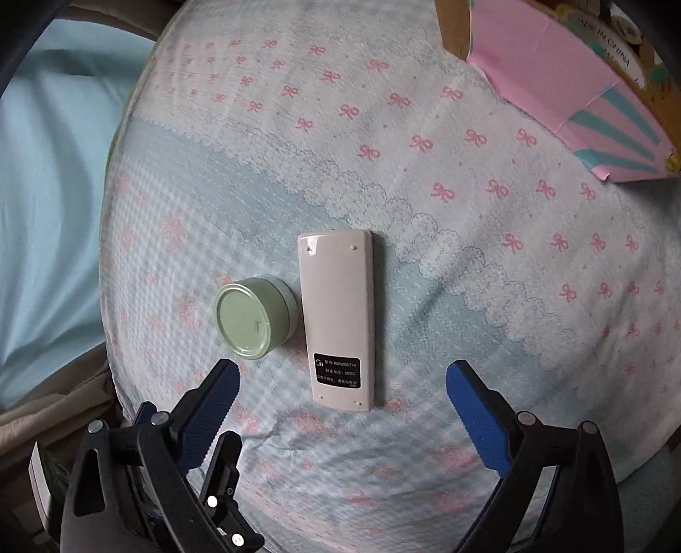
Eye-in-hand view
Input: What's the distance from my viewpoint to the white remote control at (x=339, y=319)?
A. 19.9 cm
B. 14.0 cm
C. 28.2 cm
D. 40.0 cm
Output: A
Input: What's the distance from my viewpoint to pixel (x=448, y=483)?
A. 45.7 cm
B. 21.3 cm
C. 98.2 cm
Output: B
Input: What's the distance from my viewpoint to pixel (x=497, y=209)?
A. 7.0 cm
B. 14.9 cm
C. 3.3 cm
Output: B
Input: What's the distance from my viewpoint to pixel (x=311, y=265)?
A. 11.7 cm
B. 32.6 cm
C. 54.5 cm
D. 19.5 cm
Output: D
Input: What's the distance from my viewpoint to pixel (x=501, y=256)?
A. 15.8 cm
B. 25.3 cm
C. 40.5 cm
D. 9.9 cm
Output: A
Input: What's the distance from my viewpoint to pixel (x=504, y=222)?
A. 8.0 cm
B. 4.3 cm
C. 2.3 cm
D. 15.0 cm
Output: D
